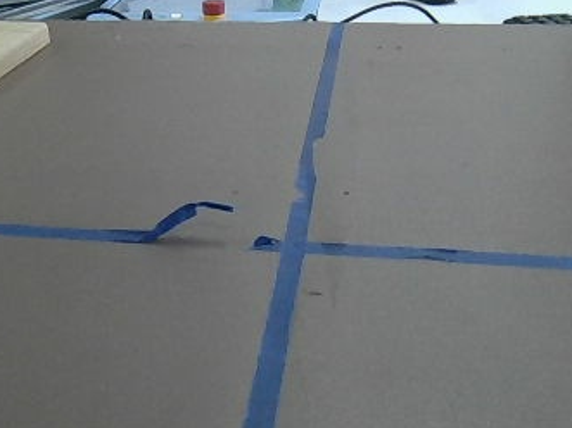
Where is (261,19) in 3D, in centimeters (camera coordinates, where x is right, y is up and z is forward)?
(-3.2, 24.4, 102.7)

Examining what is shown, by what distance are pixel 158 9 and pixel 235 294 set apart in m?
0.840

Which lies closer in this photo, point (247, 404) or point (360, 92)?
point (247, 404)

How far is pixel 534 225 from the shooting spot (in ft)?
1.236

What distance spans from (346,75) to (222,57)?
0.102 m

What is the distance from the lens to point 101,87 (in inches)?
21.83

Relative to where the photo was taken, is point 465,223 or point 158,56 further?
point 158,56

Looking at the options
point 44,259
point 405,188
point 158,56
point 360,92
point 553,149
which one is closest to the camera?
point 44,259

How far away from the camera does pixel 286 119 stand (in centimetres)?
49.7

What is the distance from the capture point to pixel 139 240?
0.357m

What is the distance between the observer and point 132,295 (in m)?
0.316

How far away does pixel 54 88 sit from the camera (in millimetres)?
550

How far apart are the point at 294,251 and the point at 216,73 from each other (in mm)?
266

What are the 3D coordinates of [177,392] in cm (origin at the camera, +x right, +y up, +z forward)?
(-3.6, -6.0, 26.3)

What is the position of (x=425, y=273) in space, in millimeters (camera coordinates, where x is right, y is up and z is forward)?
(57, -25, 337)

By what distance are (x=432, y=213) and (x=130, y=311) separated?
15.6 centimetres

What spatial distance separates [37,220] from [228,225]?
0.093 m

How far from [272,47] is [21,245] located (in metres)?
0.343

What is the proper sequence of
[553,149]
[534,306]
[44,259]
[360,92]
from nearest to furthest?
[534,306], [44,259], [553,149], [360,92]

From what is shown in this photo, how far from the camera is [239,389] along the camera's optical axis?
266 millimetres

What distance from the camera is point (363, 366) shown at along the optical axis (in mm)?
279

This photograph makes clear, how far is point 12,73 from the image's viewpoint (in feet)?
1.912

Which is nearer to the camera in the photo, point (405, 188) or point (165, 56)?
point (405, 188)
